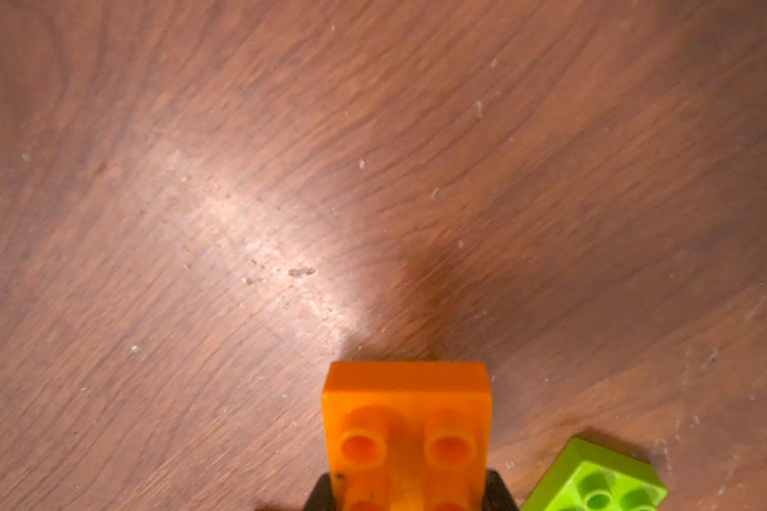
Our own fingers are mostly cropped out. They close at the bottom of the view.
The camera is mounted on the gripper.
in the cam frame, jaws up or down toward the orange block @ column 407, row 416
Up.
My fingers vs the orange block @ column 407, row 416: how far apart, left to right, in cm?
0.2 centimeters left.
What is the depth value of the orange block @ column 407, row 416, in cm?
7.9 centimeters.
